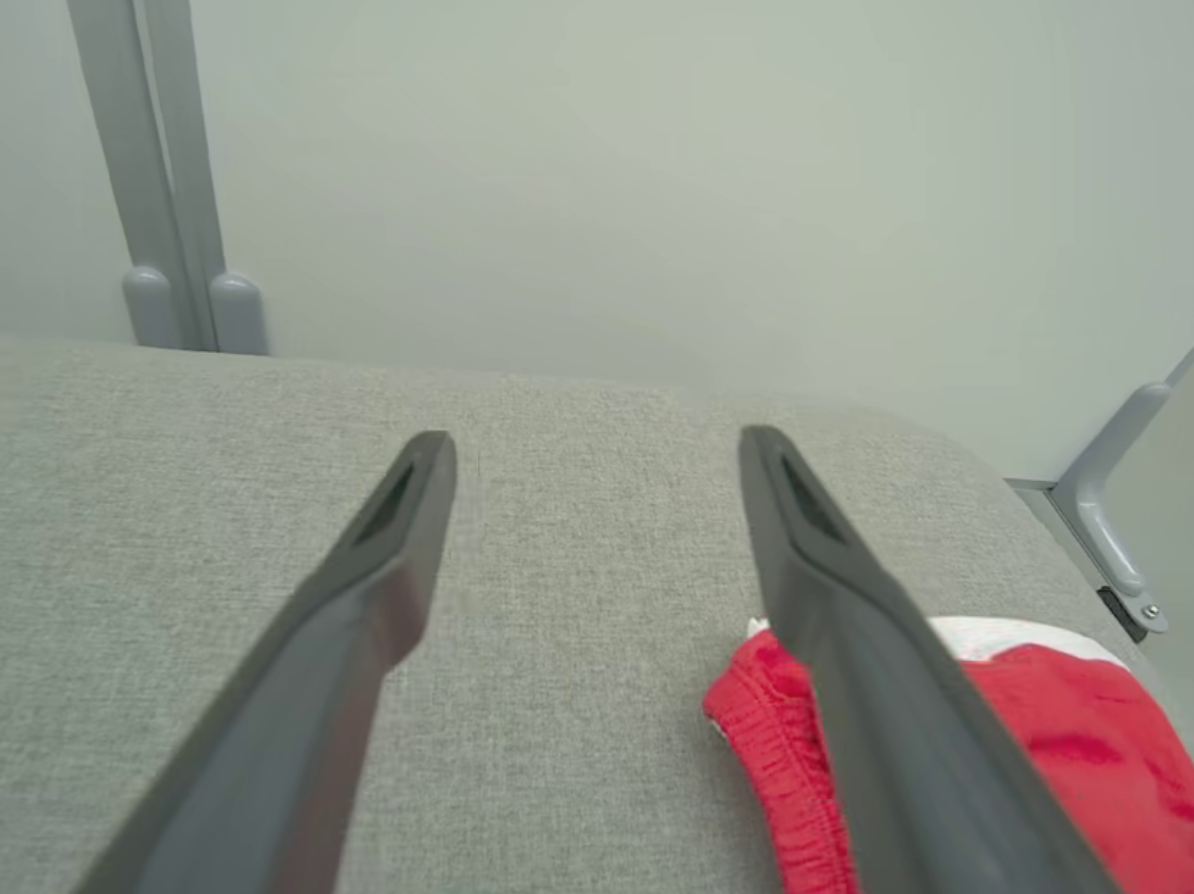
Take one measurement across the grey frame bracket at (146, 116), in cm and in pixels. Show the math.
True size ≈ 8.1 cm
Edge pixels: (97, 127), (202, 105)
Apparent size = √((202 - 97)² + (127 - 105)²) = 107 px
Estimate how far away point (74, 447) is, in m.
0.28
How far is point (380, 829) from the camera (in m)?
0.19
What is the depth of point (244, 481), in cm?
27.9
